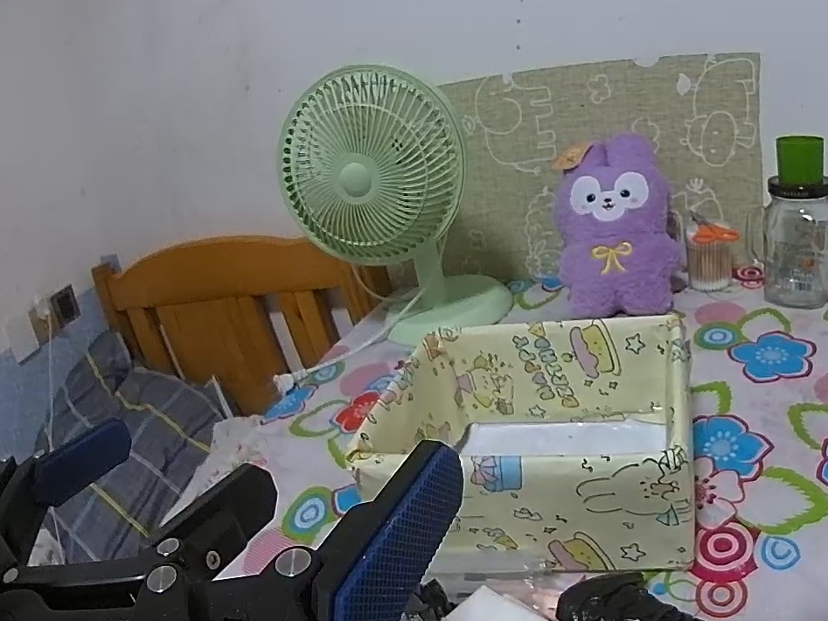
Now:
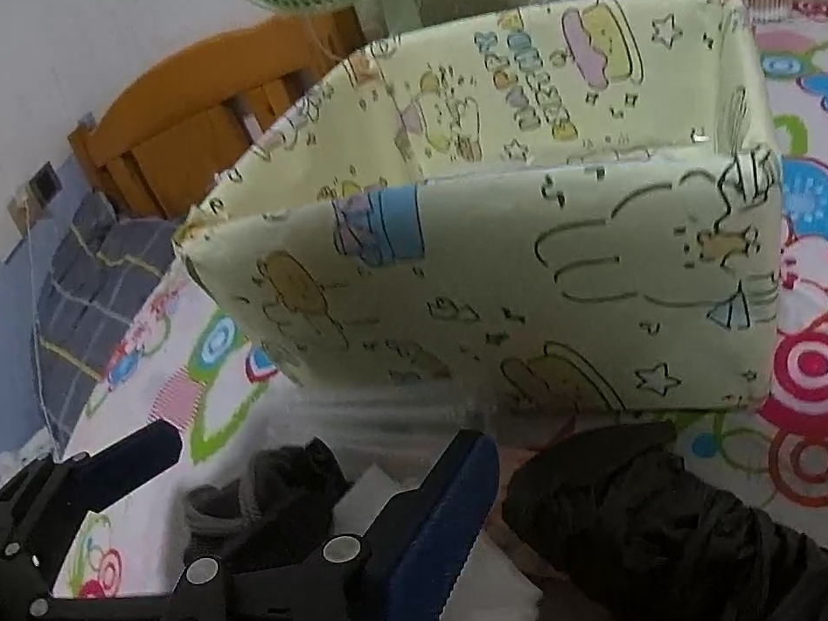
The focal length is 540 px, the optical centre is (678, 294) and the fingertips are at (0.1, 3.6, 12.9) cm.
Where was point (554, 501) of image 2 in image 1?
[581, 608]
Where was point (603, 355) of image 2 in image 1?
[605, 539]
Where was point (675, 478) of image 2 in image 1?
[644, 597]
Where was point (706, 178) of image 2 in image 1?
[653, 462]
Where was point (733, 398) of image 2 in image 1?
[673, 562]
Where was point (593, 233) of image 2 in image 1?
[603, 483]
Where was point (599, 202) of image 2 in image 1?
[607, 470]
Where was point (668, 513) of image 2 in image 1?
[639, 612]
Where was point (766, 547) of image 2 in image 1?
out of view
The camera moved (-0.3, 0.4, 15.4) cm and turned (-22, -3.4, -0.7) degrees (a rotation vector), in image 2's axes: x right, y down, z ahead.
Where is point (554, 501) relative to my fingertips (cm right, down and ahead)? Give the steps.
Same point in image 1: (581, 608)
Lens distortion: too large to triangulate
Depth ≈ 12.5 cm
Right of the camera ≈ -3.1 cm
Down from the camera ≈ 5.2 cm
Offset = (right, down, depth) − fingertips = (-3.1, 5.2, 12.5) − (0.1, 3.6, 12.9) = (-3.2, 1.6, -0.4) cm
Between the fingers? maybe
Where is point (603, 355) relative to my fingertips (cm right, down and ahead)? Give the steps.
Same point in image 1: (605, 539)
Lens distortion: too large to triangulate
Depth ≈ 15.2 cm
Right of the camera = (x − centre x) × depth ÷ focal length = (603 − 678) × 15.2 ÷ 540 = -2.1 cm
Down from the camera = (y − centre y) × depth ÷ focal length = (355 − 294) × 15.2 ÷ 540 = 1.7 cm
Offset = (right, down, depth) − fingertips = (-2.1, 1.7, 15.2) − (0.1, 3.6, 12.9) = (-2.2, -1.9, 2.3) cm
Between the fingers? no
